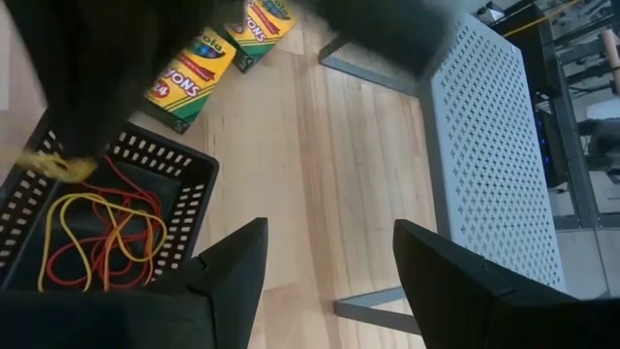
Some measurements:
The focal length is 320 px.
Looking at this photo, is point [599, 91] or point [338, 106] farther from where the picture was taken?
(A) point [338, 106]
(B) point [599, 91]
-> B
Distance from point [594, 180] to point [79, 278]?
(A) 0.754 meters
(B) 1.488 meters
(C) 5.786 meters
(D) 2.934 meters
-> D
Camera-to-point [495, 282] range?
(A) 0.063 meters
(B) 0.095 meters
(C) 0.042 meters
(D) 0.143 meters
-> A
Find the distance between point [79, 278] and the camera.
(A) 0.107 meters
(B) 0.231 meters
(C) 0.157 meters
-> B
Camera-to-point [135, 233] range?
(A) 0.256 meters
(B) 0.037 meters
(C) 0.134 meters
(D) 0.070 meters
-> A
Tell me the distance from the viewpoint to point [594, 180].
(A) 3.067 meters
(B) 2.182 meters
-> B
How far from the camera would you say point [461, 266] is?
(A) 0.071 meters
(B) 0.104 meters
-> A
